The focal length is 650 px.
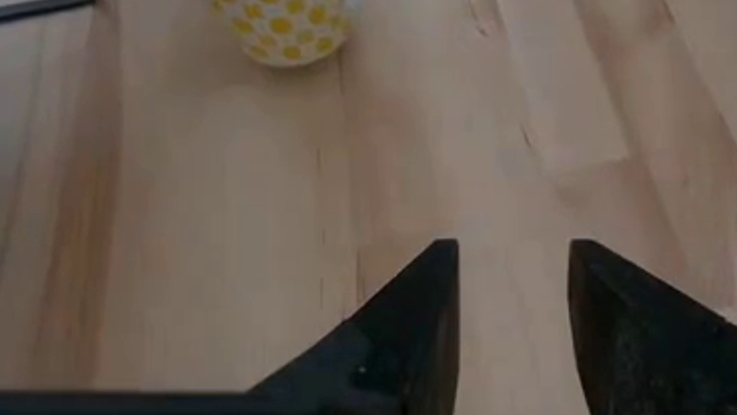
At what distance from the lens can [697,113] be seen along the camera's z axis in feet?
0.986

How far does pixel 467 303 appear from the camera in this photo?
0.901 ft

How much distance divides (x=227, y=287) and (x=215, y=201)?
1.79 inches

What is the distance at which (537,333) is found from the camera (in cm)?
26.3

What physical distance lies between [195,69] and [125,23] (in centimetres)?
6.2

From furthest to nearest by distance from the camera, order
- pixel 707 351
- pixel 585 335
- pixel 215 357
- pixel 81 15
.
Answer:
pixel 81 15
pixel 215 357
pixel 585 335
pixel 707 351

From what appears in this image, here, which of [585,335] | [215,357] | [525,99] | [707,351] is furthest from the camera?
[525,99]

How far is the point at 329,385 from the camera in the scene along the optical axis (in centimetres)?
6.3

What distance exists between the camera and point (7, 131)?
0.362 m

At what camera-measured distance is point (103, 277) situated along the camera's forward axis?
309 millimetres

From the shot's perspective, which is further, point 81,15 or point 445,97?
point 81,15

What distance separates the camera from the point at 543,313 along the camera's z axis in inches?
10.52

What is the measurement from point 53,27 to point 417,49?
214 millimetres

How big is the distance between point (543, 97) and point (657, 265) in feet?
0.337

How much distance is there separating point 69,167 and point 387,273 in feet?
0.563

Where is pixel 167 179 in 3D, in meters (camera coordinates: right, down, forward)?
(-0.095, -0.014, 0.330)

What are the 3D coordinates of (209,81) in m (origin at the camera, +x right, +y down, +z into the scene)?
(-0.084, -0.068, 0.358)

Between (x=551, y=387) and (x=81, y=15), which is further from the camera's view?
(x=81, y=15)

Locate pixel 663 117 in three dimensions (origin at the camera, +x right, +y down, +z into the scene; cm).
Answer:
(14.6, -4.4, 30.2)

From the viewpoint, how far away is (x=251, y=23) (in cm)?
30.9

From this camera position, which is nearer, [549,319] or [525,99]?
[549,319]

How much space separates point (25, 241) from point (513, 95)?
0.792ft

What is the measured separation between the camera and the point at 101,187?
1.096 feet
